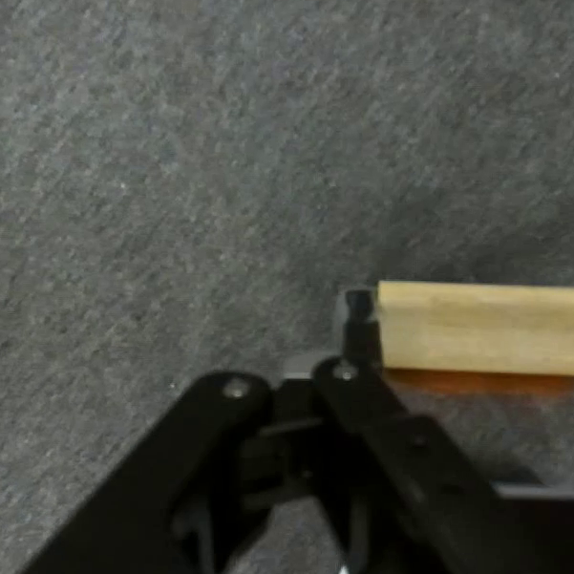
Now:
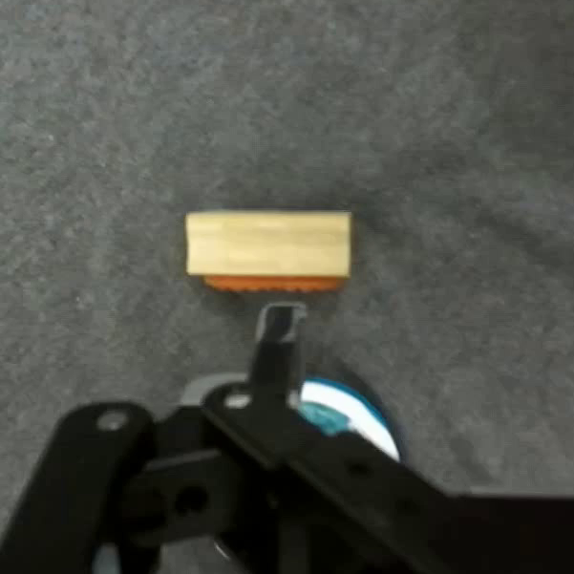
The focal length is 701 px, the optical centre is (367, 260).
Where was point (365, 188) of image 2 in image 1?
[533, 235]
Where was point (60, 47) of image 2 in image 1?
[126, 67]
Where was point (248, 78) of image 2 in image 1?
[375, 97]
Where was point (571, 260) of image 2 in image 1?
out of view
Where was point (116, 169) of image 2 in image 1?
[207, 223]
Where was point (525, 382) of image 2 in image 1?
out of view
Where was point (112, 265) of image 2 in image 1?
[210, 344]
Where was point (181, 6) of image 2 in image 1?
[282, 3]
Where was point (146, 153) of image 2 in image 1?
[245, 201]
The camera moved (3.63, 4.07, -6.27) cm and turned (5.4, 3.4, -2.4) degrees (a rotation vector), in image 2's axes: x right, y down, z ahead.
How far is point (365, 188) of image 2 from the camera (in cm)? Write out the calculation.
Same point in image 1: (533, 235)
Lens distortion: small
Corrected for the turn = (533, 235) rotated by (-5.4, -3.4, 2.4) degrees = (489, 307)
Disparity in x = 489 - 365 = 124 px
Pixels from centre = 489 - 367 = 122 px
Depth = (focal length × move right - pixels from centre × move ahead) / disparity = (701 × 3.63 - 122 × (-6.27)) / 124 = (2544.63 - (-764.94)) / 124 = 3309.57 / 124 = 26.7 cm
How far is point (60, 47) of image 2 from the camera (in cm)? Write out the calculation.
Same point in image 1: (126, 67)
Lens distortion: small
Corrected for the turn = (126, 67) rotated by (-5.4, -3.4, 2.4) degrees = (91, 122)
Disparity in y = 122 - 47 = 75 px
Pixels from centre = 122 - 260 = -138 px
Depth = (focal length × move down - pixels from centre × move ahead) / disparity = (701 × 4.07 - (-138) × (-6.27)) / 75 = (2853.07 - 865.26) / 75 = 1987.81 / 75 = 26.5 cm
